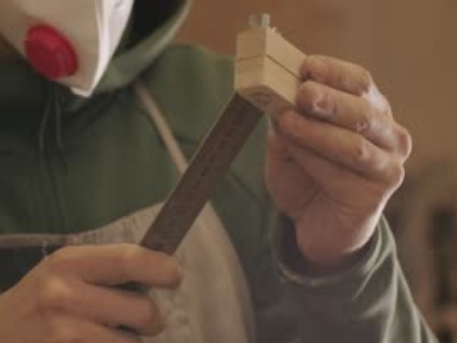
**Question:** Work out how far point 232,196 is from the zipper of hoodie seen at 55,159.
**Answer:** 5.2 in.

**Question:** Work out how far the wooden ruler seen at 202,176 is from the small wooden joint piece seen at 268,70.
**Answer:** 3.0 in.

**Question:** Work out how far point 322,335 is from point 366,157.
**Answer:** 6.0 in.

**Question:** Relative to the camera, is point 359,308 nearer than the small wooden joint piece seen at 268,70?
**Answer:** No.

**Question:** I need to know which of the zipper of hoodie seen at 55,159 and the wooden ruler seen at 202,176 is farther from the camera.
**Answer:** The zipper of hoodie.

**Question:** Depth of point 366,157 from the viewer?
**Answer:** 33.2 in.

